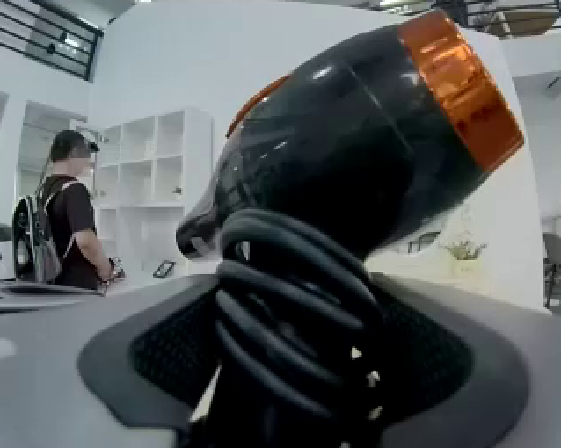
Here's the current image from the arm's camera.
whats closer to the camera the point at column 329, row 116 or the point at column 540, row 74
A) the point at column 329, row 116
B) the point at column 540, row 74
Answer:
A
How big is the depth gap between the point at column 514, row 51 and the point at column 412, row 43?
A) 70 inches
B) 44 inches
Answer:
A
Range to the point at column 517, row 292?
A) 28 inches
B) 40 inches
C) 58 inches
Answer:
B
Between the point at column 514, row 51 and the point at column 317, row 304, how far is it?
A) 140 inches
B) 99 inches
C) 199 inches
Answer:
A
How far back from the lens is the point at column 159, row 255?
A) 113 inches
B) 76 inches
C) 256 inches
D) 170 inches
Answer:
B
